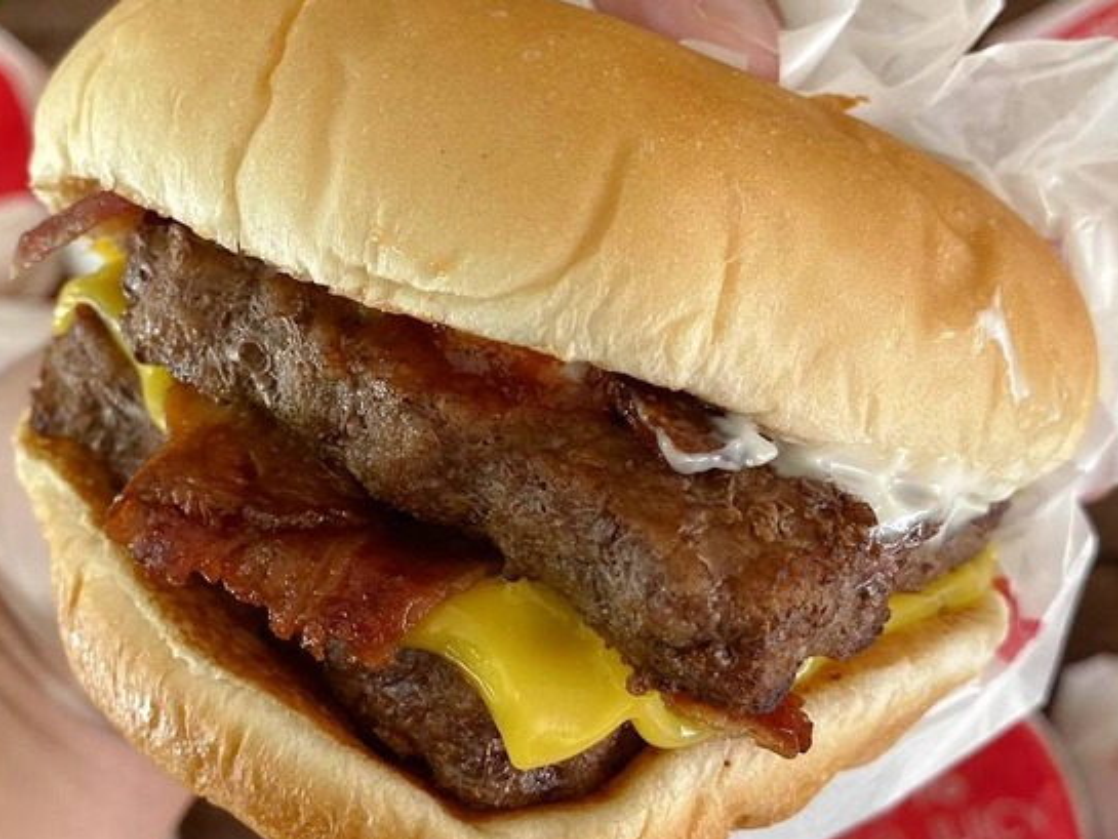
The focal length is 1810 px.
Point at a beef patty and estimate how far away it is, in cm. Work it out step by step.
Pixel: (530, 470)
Edges: (130, 267), (868, 643)
Apparent span = √((868 − 130)² + (643 − 267)²) = 828 px
Physical span ≈ 8.4 cm
Distance = focal length × physical span / apparent span = 1810 × 8.4 / 828 = 18.4 cm
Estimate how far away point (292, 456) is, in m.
0.20
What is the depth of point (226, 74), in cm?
17.6
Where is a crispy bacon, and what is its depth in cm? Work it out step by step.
Pixel: (284, 532)
Edges: (144, 466), (440, 602)
Apparent span = √((440 − 144)² + (602 − 466)²) = 326 px
Physical span ≈ 3.4 cm
Distance = focal length × physical span / apparent span = 1810 × 3.4 / 326 = 18.9 cm
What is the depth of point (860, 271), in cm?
17.3
